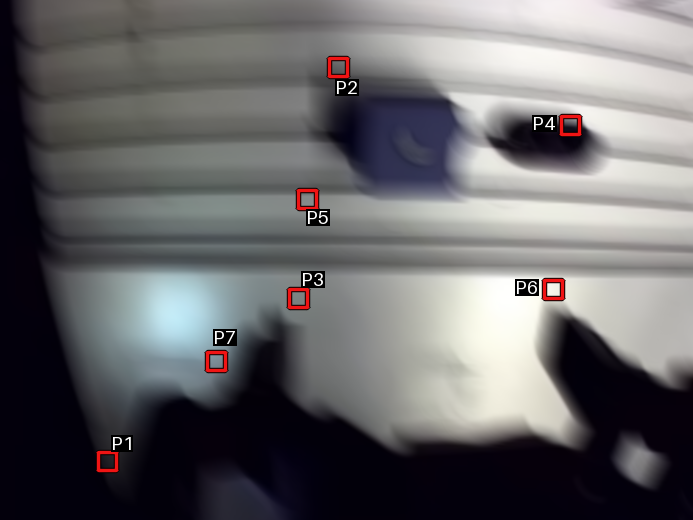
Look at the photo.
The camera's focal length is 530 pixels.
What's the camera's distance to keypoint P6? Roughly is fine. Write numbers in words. fifty-three centimetres
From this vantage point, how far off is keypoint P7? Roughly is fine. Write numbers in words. fifty-six centimetres
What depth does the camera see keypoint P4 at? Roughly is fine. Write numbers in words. forty-six centimetres
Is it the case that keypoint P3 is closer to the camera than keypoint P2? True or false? false
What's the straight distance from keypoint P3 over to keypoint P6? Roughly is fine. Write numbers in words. twenty-seven centimetres
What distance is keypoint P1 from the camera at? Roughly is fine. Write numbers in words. sixty-two centimetres
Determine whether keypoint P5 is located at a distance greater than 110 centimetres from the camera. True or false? false
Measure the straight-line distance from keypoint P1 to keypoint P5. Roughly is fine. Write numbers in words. forty-five centimetres
